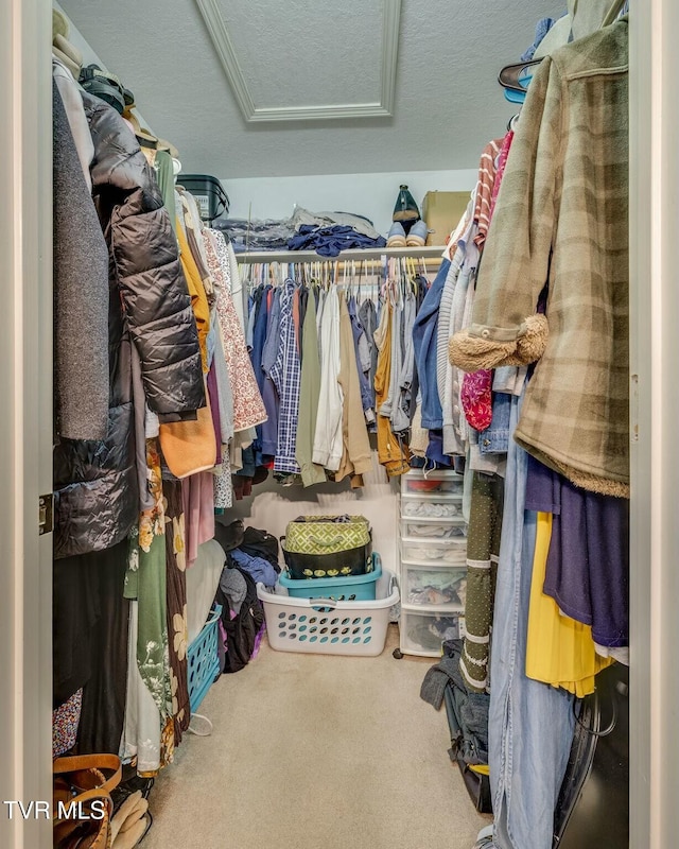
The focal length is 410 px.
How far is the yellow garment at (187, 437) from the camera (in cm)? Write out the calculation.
Edge pixels: (205, 383), (179, 479)
Physical size ≈ 22.9 cm
Size in the image = √((205 - 179)² + (479 - 383)²) = 99 px
Depth = focal length × physical size / size in the image = 410 × 22.9 / 99 = 94.8 cm
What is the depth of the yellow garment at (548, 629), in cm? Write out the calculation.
Edge pixels: (550, 514), (550, 686)
Physical size ≈ 30.8 cm
Size in the image = 686 - 514 = 172 px
Depth = focal length × physical size / size in the image = 410 × 30.8 / 172 = 73.4 cm
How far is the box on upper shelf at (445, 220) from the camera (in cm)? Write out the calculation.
Edge pixels: (443, 191), (443, 246)
Physical size ≈ 26.4 cm
Size in the image = 246 - 191 = 55 px
Depth = focal length × physical size / size in the image = 410 × 26.4 / 55 = 196.8 cm
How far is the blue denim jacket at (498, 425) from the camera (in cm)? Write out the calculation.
Edge pixels: (497, 392), (492, 454)
Physical size ≈ 13.0 cm
Size in the image = √((497 - 492)² + (454 - 392)²) = 62 px
Depth = focal length × physical size / size in the image = 410 × 13.0 / 62 = 86.0 cm
